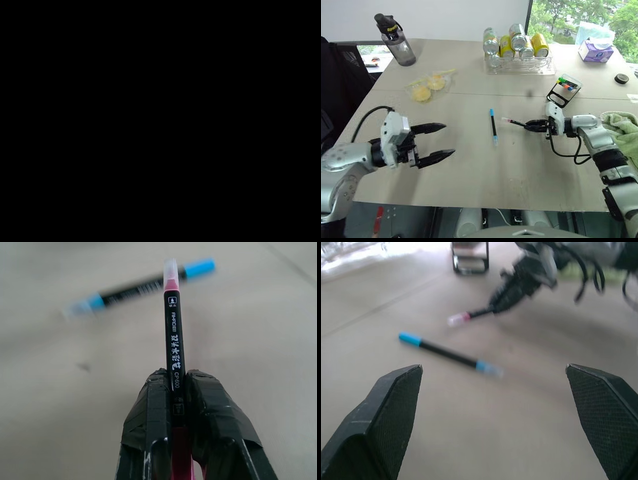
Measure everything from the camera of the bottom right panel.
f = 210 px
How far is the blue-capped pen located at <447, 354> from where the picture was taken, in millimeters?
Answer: approx. 275mm
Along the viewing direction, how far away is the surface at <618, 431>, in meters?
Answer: approx. 0.065m
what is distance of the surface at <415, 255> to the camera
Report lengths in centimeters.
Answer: approx. 51.7cm
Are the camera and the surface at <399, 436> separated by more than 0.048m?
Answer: yes
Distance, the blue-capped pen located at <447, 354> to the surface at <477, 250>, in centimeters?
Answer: approx. 30.6cm
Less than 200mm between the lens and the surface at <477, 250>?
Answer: no
